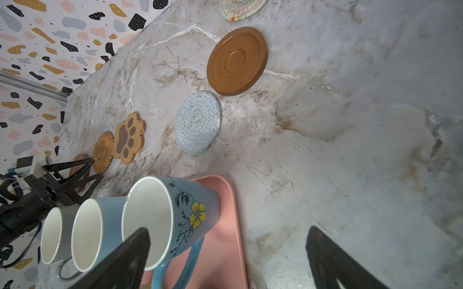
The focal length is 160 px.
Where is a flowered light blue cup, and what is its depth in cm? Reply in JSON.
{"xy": [172, 206], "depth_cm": 14.8}
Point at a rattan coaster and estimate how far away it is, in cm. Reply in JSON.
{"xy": [102, 155], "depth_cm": 43.9}
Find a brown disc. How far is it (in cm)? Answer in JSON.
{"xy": [237, 62], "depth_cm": 26.8}
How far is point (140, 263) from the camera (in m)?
0.085
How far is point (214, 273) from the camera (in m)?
0.225
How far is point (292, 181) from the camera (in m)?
0.200
